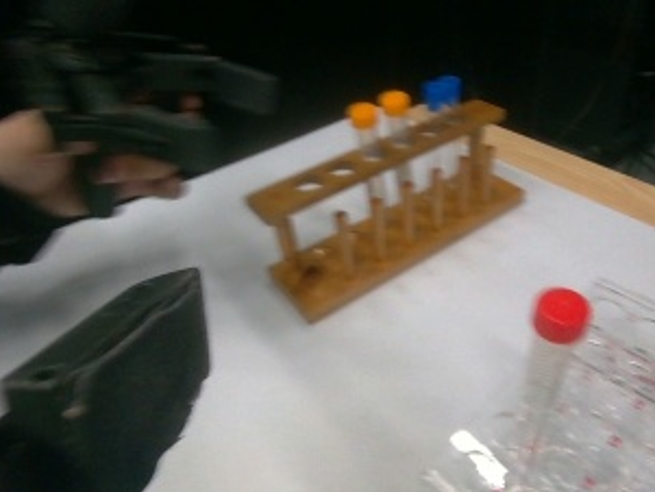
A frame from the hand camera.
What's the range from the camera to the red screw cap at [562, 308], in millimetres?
180 millimetres or so.

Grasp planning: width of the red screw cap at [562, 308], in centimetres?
1.9 centimetres or so.

